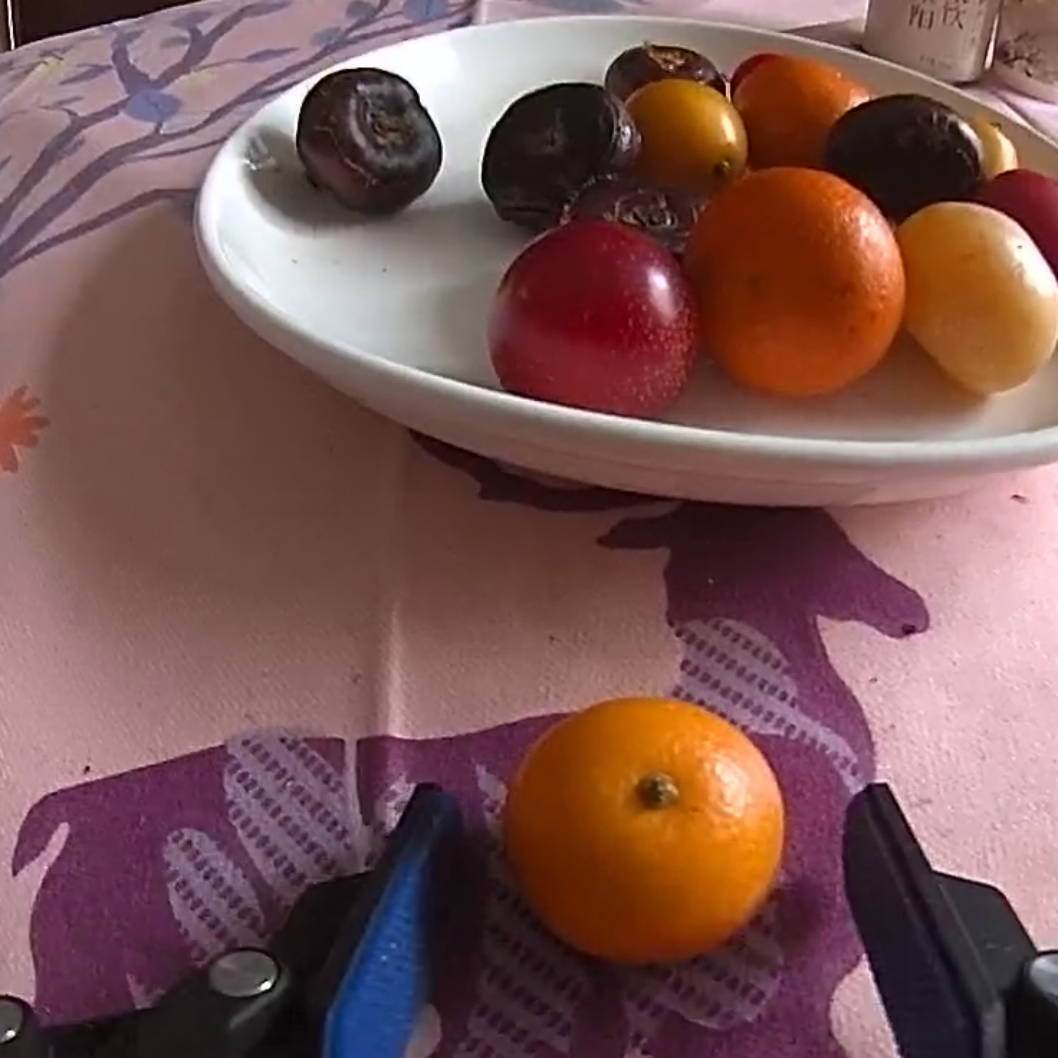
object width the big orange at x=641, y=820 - 3.4 centimeters
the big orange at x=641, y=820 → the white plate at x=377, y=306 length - 14.5 centimeters
